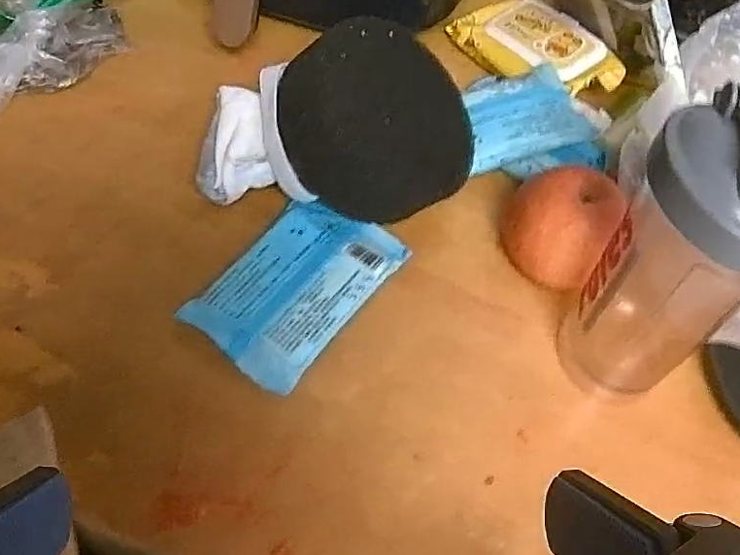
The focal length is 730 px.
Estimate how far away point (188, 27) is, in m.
0.55
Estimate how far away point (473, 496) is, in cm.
36.2
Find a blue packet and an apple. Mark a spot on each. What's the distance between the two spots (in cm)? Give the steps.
Blue packet: pixel (292, 294), depth ≈ 40.2 cm
Apple: pixel (560, 223), depth ≈ 40.0 cm
Difference in the image plane ≈ 15.8 cm
Depth difference = 40.2 - 40.0 = 0.2 cm
Distance = √(difference in the image plane² + depth difference²) = √(15.8² + 0.2²) = 15.8 cm
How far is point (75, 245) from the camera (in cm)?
42.5
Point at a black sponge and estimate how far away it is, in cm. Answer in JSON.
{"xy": [371, 120], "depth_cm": 39.9}
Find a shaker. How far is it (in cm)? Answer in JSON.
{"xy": [681, 257], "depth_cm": 29.0}
